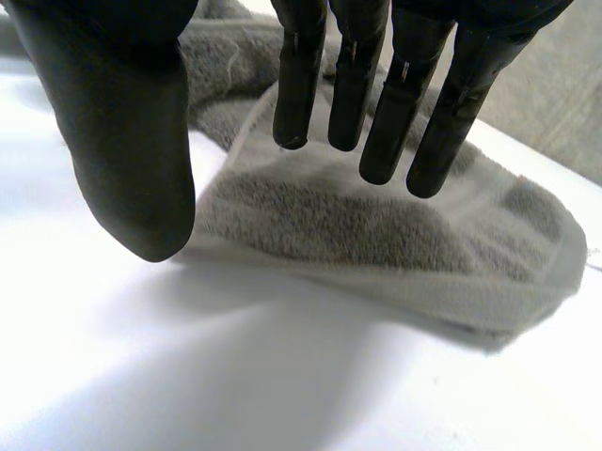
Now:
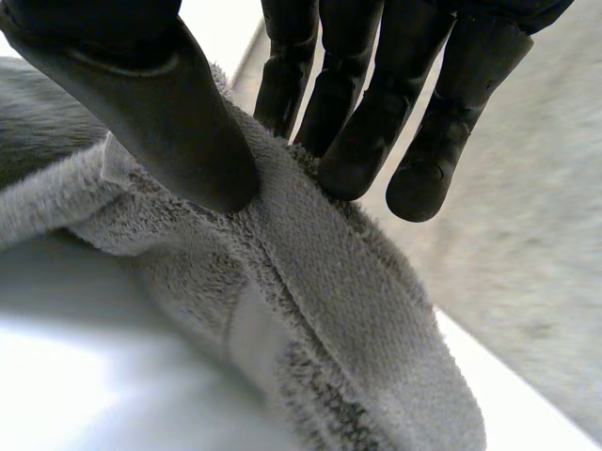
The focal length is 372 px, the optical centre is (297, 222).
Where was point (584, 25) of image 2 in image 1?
out of view
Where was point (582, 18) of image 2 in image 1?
out of view
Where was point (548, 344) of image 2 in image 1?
out of view
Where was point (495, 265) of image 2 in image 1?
out of view
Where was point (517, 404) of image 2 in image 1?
out of view
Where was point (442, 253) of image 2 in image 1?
[599, 123]
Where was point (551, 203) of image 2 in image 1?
out of view
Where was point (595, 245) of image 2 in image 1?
out of view
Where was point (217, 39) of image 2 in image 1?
out of view
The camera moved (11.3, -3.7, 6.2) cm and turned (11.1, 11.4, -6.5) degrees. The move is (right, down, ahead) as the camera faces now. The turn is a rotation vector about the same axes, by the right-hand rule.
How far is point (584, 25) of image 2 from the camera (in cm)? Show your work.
In image 1: out of view, so can't triangulate
Estimated depth ≈ 49.6 cm
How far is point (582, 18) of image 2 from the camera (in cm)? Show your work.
In image 1: out of view, so can't triangulate
Estimated depth ≈ 49.7 cm
